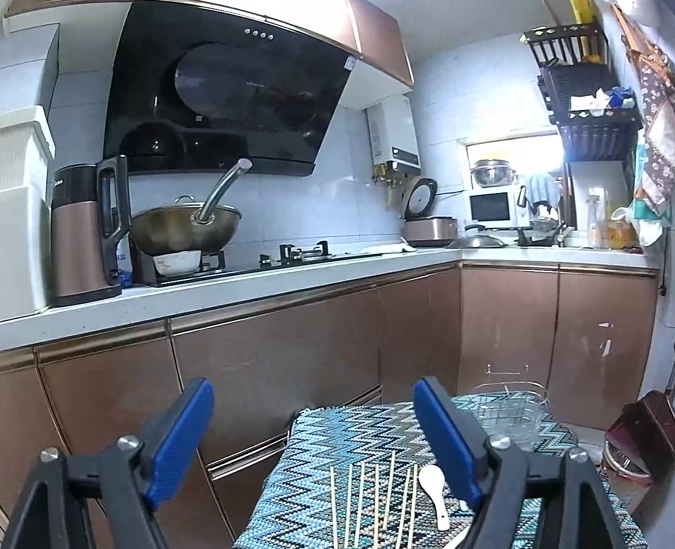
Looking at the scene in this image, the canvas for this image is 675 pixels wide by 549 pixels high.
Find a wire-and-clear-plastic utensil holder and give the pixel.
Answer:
(510,412)

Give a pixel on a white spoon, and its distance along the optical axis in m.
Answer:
(435, 491), 0.374 m

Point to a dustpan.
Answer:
(641,434)

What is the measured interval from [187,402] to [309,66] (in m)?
1.18

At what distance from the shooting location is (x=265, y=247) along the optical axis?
1251 millimetres

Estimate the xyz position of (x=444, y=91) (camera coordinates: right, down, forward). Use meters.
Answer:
(0.736, -1.239, 1.699)

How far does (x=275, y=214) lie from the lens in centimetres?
127.9

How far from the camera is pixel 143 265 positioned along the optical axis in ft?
2.41

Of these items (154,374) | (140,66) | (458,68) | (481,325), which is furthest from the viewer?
(458,68)

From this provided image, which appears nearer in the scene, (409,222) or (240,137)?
(240,137)

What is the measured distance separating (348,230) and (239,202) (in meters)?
0.62

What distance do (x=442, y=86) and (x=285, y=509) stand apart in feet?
7.43

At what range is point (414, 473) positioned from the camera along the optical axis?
1.414ft

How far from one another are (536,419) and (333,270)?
561mm

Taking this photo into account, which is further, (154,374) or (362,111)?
(362,111)

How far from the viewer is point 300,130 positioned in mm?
1132

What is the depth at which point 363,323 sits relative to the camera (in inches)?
32.34

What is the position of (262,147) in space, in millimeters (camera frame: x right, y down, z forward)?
(-282, -502, 1092)

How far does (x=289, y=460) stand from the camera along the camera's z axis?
0.49 meters

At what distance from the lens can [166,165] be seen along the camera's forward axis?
0.89 metres

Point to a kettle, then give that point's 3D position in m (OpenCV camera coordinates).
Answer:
[84,241], at (-0.441, -0.069, 0.395)

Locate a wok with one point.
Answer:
[185, 226]
